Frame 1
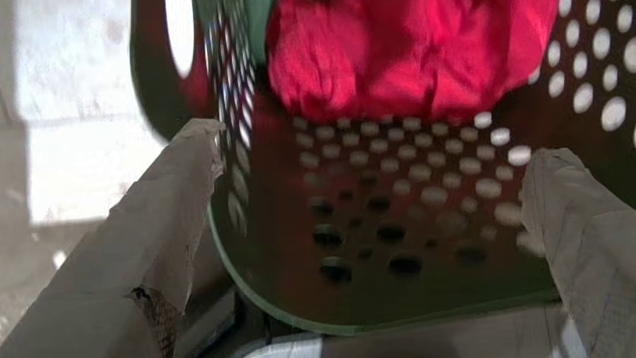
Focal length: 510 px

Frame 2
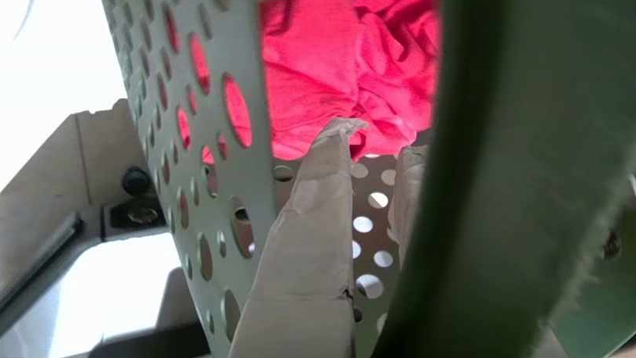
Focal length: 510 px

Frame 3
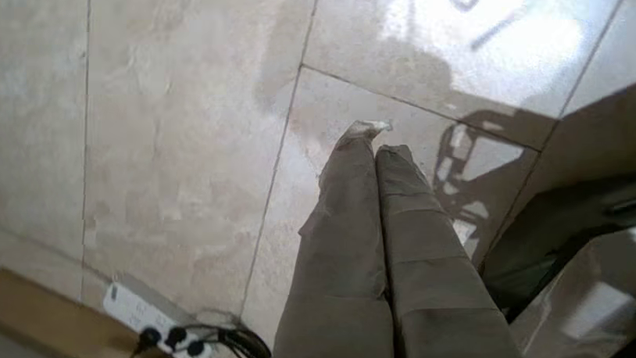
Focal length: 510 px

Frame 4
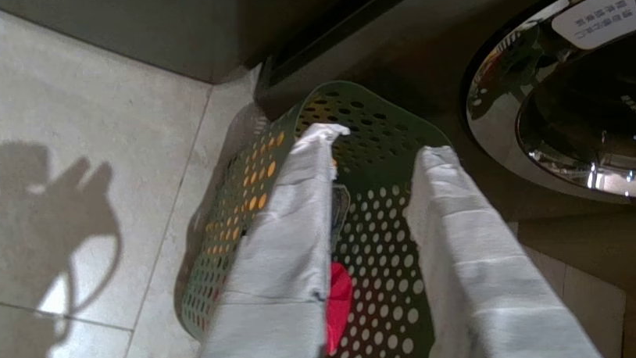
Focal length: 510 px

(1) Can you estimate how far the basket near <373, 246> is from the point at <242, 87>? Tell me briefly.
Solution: Around 36.8 centimetres, point to point.
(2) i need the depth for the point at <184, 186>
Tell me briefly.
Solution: About 84.1 centimetres from the camera.
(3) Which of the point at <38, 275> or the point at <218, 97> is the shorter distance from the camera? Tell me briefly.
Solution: Closer: the point at <38, 275>
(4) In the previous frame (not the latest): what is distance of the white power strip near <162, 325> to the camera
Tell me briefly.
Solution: The depth is 103.7 centimetres.
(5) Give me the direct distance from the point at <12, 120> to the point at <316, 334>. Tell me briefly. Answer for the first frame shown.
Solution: Best guess: 35.9 centimetres.
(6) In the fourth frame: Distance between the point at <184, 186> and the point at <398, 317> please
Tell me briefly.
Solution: roughly 40.0 centimetres
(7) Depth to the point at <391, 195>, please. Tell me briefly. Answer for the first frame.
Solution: I'd say 33.0 centimetres.
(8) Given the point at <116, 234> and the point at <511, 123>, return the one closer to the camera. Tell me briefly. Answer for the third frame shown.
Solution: the point at <511, 123>
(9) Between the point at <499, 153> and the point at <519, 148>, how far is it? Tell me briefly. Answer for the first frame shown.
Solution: Around 1.5 centimetres.
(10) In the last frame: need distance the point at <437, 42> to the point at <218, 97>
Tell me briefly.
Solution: Around 44.8 centimetres.
